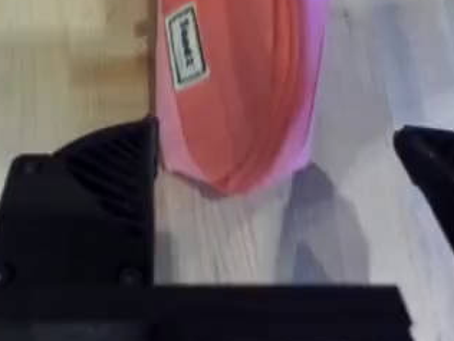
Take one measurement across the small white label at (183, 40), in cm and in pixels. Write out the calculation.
True span: about 3.5 cm
Opposite edges: (177, 10), (192, 83)
Span in the image = sqrt((192 - 177)^2 + (83 - 10)^2) = 75 px
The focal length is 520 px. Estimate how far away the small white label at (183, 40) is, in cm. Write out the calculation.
Depth = focal length * true span / span in the image = 520 * 3.5 / 75 = 24.3 cm
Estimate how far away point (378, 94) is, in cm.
30.5
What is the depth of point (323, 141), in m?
0.286
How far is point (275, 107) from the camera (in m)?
0.199
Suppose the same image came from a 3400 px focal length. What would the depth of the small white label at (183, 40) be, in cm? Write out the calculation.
Depth = focal length * true span / span in the image = 3400 * 3.5 / 75 = 158.7 cm
